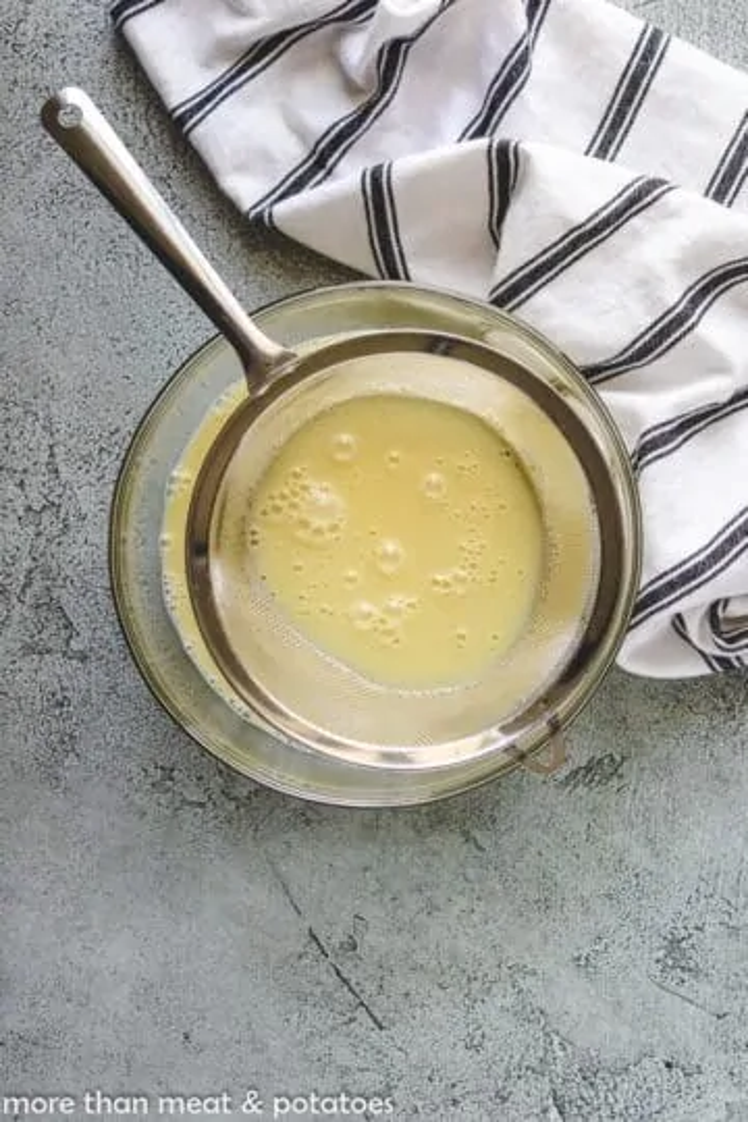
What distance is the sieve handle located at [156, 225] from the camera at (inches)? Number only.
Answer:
37.5
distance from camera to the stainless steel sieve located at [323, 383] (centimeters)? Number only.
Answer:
100.0
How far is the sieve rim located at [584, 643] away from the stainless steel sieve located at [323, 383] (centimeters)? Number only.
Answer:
16.0
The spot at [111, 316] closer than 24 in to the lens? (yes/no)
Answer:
no
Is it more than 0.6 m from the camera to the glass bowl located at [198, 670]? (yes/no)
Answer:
yes
